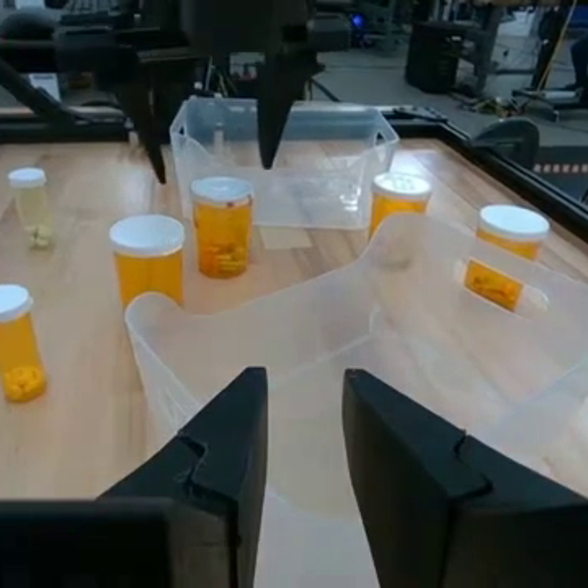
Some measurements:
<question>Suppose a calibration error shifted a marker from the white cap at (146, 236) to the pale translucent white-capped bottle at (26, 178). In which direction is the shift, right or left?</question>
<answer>left</answer>
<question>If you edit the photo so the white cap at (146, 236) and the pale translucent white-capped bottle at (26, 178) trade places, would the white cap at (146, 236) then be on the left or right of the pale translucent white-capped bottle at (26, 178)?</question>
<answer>left</answer>
